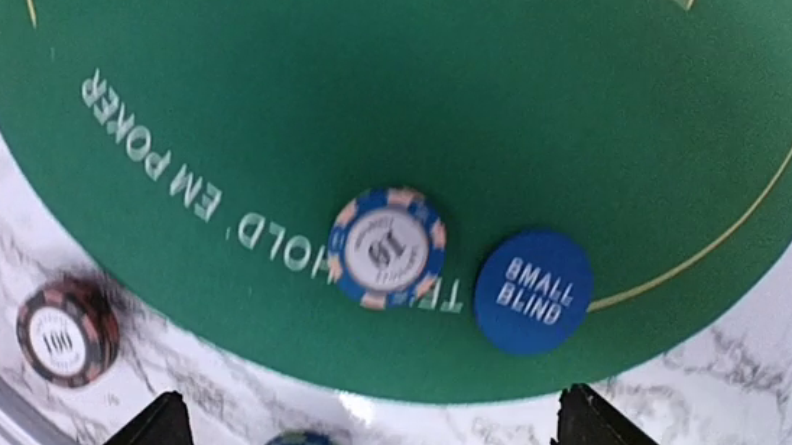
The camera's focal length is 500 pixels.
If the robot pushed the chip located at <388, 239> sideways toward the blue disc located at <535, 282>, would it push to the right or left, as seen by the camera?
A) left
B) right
B)
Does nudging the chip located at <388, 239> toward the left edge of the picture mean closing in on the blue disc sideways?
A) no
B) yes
A)
